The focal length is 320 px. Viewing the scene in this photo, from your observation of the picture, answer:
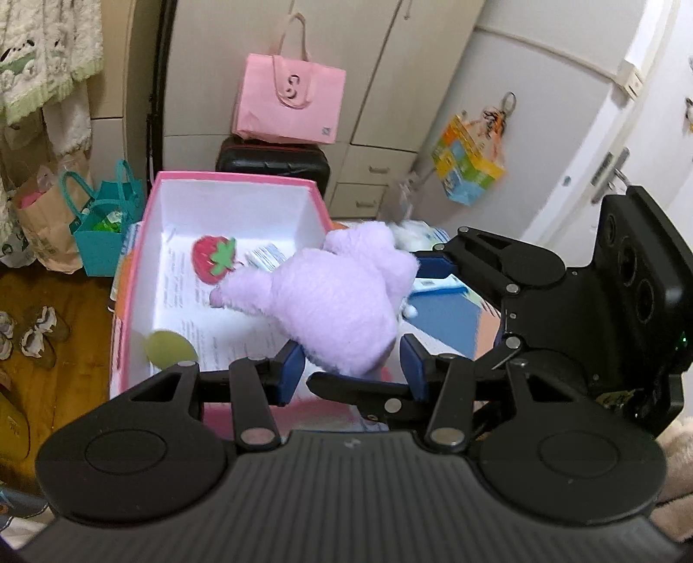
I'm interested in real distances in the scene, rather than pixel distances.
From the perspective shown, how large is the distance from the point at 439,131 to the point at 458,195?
1.300ft

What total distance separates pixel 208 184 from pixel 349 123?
2.983 ft

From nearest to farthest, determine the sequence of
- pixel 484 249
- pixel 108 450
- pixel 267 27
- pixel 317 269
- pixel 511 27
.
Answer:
pixel 108 450, pixel 317 269, pixel 484 249, pixel 267 27, pixel 511 27

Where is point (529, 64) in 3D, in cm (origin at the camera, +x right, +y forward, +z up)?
(60.1, 80.1, 67.9)

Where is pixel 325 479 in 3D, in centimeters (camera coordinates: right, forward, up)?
(-0.4, 4.7, -3.6)

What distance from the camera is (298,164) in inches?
37.56

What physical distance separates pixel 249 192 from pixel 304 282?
0.955ft

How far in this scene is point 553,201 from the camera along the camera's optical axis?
32.26 inches

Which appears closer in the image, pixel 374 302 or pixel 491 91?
pixel 374 302

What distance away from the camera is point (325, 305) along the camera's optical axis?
14.7 cm

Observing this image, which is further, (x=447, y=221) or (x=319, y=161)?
(x=447, y=221)

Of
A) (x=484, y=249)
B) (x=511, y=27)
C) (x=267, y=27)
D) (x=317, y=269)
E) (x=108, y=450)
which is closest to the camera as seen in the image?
(x=108, y=450)

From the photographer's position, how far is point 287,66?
83.4cm

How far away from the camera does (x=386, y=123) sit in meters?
1.201

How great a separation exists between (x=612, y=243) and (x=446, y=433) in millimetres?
141

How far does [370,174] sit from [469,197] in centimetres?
48.9

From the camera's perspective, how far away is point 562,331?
0.442 feet

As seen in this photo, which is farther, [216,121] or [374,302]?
[216,121]

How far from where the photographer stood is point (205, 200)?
1.257 ft

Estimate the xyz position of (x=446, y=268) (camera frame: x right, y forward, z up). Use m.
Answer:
(0.062, 0.202, -0.001)

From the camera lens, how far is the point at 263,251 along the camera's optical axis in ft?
1.374

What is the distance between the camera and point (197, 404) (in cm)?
8.2
